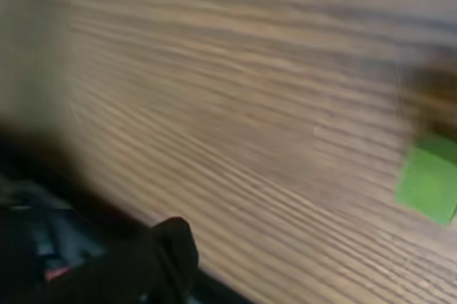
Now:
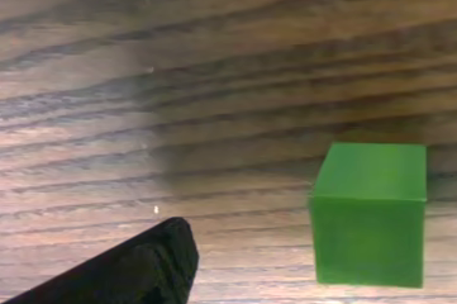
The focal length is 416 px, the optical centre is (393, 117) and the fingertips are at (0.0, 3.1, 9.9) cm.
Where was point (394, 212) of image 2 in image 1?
[449, 173]
